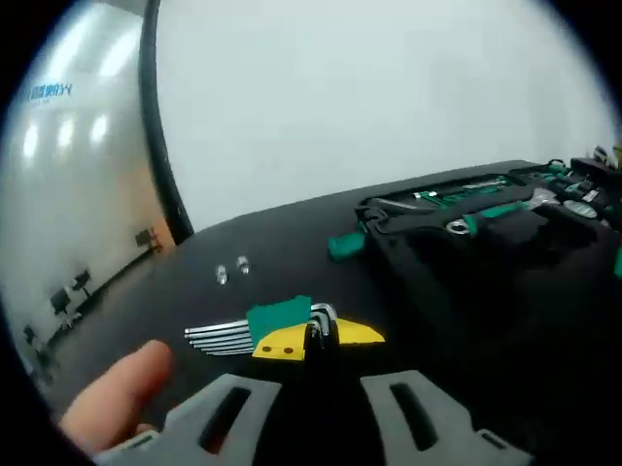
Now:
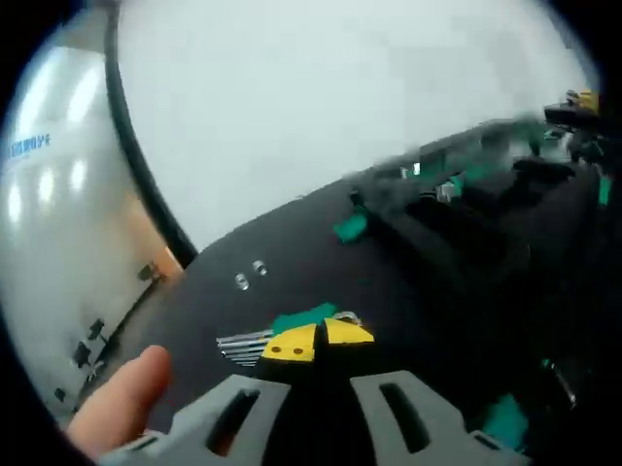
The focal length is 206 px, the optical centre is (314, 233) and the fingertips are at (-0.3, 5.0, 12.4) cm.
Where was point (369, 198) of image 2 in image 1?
[374, 217]
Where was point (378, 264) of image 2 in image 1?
[362, 293]
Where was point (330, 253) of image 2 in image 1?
[319, 267]
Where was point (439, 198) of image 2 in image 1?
[448, 236]
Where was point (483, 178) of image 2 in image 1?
[501, 223]
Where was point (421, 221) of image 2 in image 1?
[420, 260]
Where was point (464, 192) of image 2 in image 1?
[477, 235]
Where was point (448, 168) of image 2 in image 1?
[463, 204]
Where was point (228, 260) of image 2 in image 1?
[215, 249]
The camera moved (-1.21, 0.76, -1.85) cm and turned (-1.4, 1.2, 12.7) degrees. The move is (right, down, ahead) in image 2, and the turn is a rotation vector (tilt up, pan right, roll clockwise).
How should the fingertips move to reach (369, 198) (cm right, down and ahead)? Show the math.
In image 1: (374, 217)
Lens distortion: small
Without the rotation = (374, 217) rotated by (1.4, -1.2, -12.7) degrees = (364, 200)
Shift in x = 364 - 369 = -5 px, too small to triangulate
Estimated depth: about 22.0 cm
Right of the camera: about 6.1 cm
Down from the camera: about -3.8 cm
Offset = (right, down, depth) - fingertips = (6.1, -3.8, 22.0) - (-0.3, 5.0, 12.4) = (6.4, -8.8, 9.6) cm
Between the fingers? no
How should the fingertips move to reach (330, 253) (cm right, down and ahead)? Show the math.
In image 1: (319, 267)
Lens distortion: small
Without the rotation = (319, 267) rotated by (1.4, -1.2, -12.7) degrees = (321, 260)
Shift in x = 321 - 330 = -9 px, too small to triangulate
Estimated depth: about 22.1 cm
Right of the camera = (x - centre x) * depth / focal length = (330 - 314) * 22.1 / 206 = 1.7 cm
Down from the camera = (y - centre y) * depth / focal length = (253 - 233) * 22.1 / 206 = 2.1 cm
Offset = (right, down, depth) - fingertips = (1.7, 2.1, 22.1) - (-0.3, 5.0, 12.4) = (2.0, -2.9, 9.7) cm
Between the fingers? no
